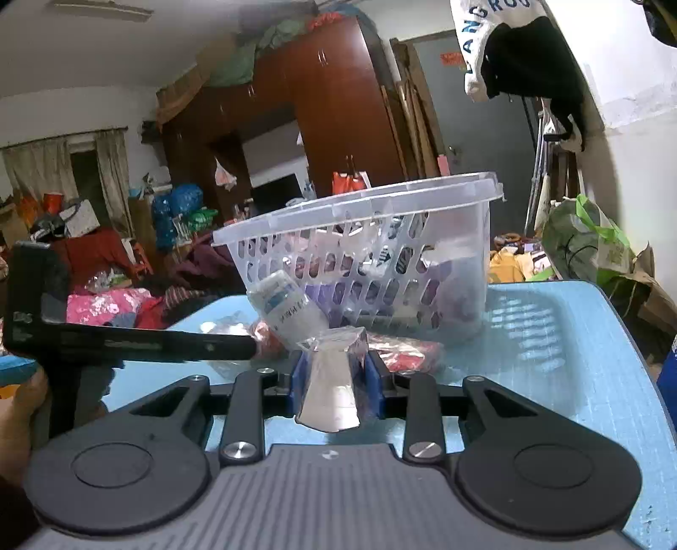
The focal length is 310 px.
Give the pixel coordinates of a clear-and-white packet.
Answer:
(332, 381)

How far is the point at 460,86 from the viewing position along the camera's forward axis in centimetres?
205.5

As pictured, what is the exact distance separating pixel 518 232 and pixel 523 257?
155.4cm

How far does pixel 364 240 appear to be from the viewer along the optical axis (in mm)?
235

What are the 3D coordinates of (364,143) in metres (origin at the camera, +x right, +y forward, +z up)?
(0.219, 2.289, 1.088)

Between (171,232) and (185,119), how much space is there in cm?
132.0

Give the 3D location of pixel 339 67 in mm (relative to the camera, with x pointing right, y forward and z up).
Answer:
(28, 2109, 1728)

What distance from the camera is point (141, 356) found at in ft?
0.518

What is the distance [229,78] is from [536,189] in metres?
2.842

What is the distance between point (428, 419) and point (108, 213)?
4.106 metres

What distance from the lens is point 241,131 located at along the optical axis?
2.867 meters

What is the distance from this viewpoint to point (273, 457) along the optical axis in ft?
0.186

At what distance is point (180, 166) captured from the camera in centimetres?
322.1

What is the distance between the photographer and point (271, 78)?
2.372 meters

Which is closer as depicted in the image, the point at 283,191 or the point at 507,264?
the point at 507,264

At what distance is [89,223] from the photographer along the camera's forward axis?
244.3 cm

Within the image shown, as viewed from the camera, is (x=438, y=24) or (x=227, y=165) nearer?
(x=438, y=24)

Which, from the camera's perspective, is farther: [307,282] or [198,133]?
[198,133]
